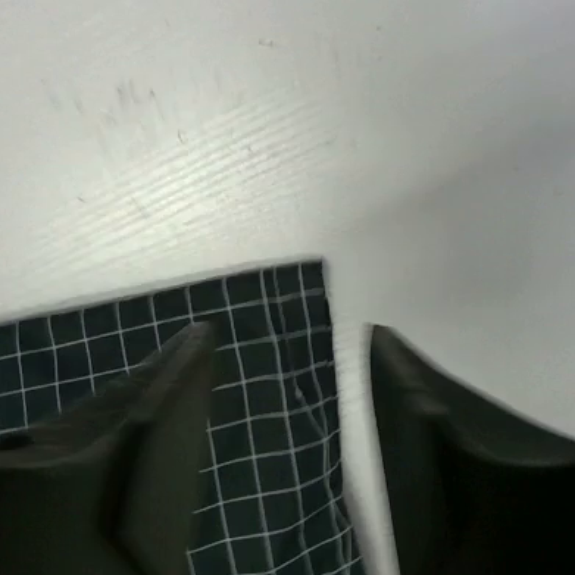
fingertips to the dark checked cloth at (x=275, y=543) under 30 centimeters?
Yes.
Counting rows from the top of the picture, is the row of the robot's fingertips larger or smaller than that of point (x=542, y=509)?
Smaller.
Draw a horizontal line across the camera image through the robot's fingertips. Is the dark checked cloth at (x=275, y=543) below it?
Yes.
